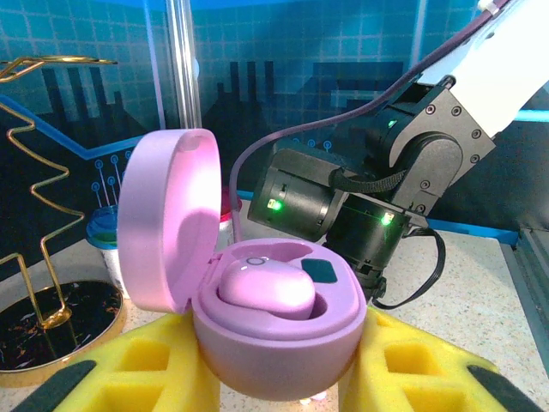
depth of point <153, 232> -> 68 millimetres.
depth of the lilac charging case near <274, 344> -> 68 millimetres.
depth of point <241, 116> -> 784 millimetres.
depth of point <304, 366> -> 70 millimetres.
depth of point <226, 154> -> 836 millimetres.
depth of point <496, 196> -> 626 millimetres.
